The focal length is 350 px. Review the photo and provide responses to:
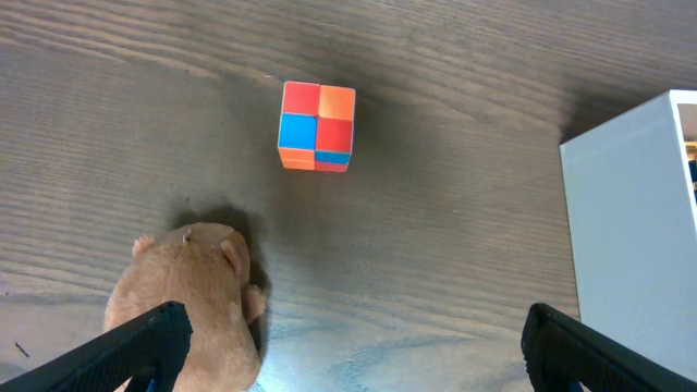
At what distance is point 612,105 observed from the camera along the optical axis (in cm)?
33.1

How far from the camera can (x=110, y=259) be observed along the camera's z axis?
25.5 cm

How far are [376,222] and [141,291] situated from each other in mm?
166

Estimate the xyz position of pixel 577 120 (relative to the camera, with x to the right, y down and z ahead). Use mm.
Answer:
(209, -71, 323)

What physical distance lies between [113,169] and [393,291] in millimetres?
234

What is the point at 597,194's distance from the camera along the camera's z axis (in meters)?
0.268

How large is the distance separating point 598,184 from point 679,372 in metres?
0.128

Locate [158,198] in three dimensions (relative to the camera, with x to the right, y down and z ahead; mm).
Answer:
(-147, 1, 267)

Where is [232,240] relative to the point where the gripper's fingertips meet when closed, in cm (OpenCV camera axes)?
(-7.5, -0.6, 12.9)

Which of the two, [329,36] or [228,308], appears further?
[329,36]

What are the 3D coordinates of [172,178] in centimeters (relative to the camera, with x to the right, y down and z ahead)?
(-13.8, -1.4, 27.1)

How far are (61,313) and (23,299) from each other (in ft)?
0.089

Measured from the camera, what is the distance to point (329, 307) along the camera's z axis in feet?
0.874

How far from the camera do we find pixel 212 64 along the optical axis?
0.293 m

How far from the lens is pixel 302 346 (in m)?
0.259

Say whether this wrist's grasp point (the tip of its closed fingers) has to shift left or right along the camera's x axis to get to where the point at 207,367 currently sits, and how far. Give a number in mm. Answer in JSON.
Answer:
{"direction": "left", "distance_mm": 74}

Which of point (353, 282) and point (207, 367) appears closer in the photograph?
point (207, 367)

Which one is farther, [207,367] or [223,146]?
[223,146]

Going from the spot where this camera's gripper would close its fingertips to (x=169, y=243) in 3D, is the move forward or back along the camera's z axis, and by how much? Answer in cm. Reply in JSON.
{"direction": "forward", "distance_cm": 10.4}

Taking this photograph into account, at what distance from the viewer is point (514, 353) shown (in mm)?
276

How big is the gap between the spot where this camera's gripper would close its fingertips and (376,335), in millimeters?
186

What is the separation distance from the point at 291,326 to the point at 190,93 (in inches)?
7.93

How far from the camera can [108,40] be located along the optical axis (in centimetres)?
28.7

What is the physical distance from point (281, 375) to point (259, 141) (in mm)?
178

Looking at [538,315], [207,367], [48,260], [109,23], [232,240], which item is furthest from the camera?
[109,23]

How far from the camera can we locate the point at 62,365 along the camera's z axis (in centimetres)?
6.3

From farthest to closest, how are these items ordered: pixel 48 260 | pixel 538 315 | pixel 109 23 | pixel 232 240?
pixel 109 23, pixel 48 260, pixel 232 240, pixel 538 315
